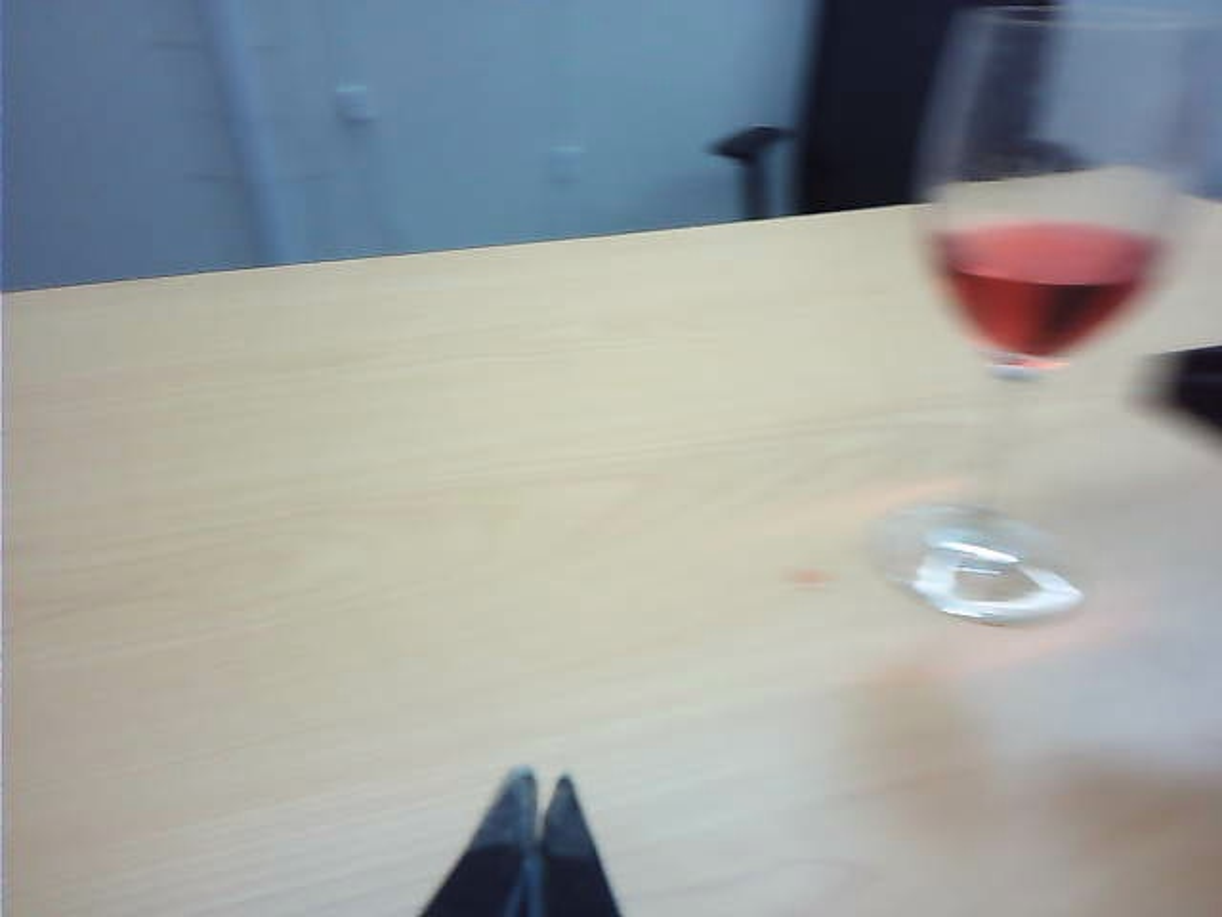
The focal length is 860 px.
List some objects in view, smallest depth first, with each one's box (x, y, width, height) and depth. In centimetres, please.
wine glass: [873, 6, 328, 617]; 24.1 cm
black office chair: [712, 0, 290, 220]; 167.4 cm

